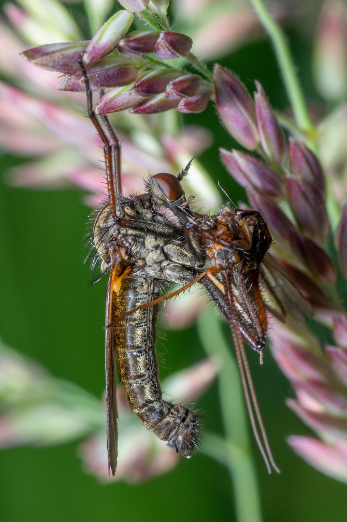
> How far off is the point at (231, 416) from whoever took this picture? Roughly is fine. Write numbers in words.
Two inches
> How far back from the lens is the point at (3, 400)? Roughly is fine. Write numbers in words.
Two inches
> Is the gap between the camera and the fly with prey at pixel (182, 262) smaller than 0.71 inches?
No
